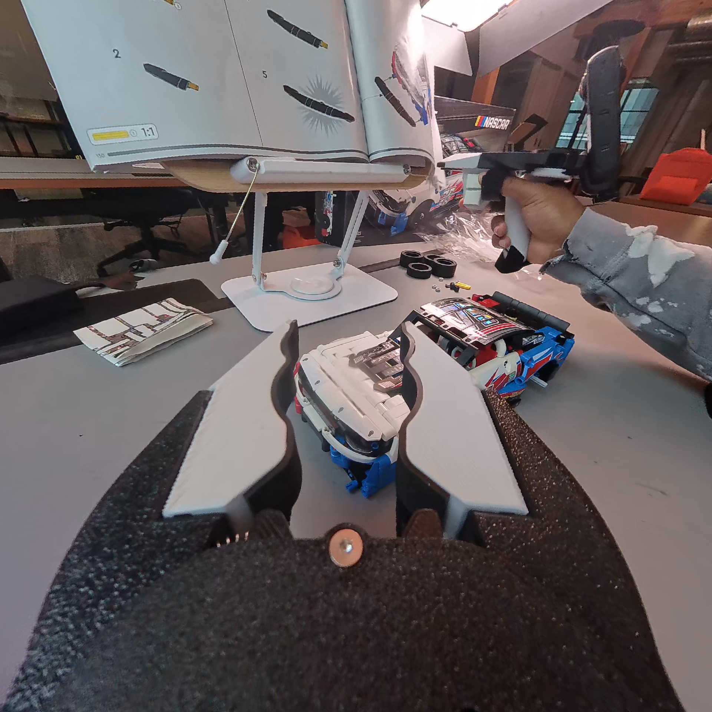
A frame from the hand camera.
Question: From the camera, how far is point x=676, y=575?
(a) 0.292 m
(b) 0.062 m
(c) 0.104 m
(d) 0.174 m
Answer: d

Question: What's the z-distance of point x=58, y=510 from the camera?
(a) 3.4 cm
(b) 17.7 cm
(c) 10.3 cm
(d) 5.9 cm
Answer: b

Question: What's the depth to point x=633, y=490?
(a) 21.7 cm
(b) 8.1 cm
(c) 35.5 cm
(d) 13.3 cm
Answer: a

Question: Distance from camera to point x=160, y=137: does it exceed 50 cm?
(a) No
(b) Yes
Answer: a

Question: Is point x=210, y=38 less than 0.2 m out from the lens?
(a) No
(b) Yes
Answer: a

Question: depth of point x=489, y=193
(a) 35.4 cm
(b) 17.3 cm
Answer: a

